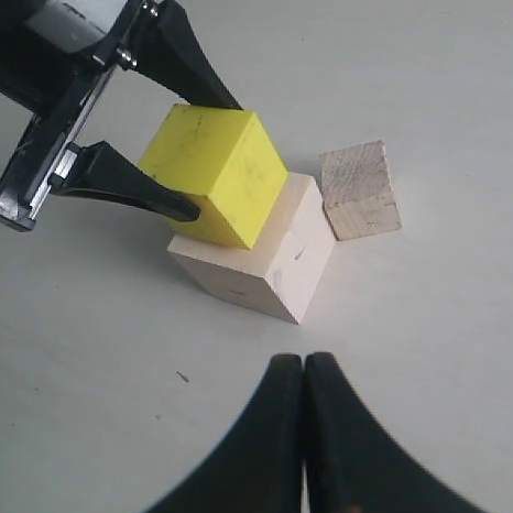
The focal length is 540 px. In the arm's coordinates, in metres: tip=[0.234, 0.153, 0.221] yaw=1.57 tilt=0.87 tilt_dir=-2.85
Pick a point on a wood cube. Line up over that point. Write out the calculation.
Wood cube: pixel (272, 277)
Going straight down, the gripper lands at: (419, 474)
Error right in the image: about -0.075 m
Error up in the image: about 0.111 m
Image right, in the arm's axes = (cos(yaw), sin(yaw)) = (cos(1.57), sin(1.57)) = (0.001, 1.000)
Image up, in the arm's axes = (-sin(yaw), cos(yaw)) = (-1.000, 0.001)
Move = error right * image right + error up * image up = -0.075 * (0.001, 1.000) + 0.111 * (-1.000, 0.001) = (-0.111, -0.075) m
Target = tip + move = (0.234, 0.153) + (-0.111, -0.075) = (0.123, 0.078) m
Distance to move = sqrt((-0.111)^2 + (-0.075)^2) = 0.134 m
Lined up before the move (within 0.02 m)? 0.134 >= 0.02, so no
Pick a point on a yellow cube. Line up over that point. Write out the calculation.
Yellow cube: pixel (214, 154)
Going straight down, the gripper lands at: (419, 474)
Error right in the image: about -0.083 m
Error up in the image: about 0.154 m
Image right, in the arm's axes = (cos(yaw), sin(yaw)) = (cos(1.57), sin(1.57)) = (0.001, 1.000)
Image up, in the arm's axes = (-sin(yaw), cos(yaw)) = (-1.000, 0.001)
Move = error right * image right + error up * image up = -0.083 * (0.001, 1.000) + 0.154 * (-1.000, 0.001) = (-0.154, -0.083) m
Target = tip + move = (0.234, 0.153) + (-0.154, -0.083) = (0.080, 0.070) m
Distance to move = sqrt((-0.154)^2 + (-0.083)^2) = 0.175 m
Lined up before the move (within 0.02 m)? 0.175 >= 0.02, so no
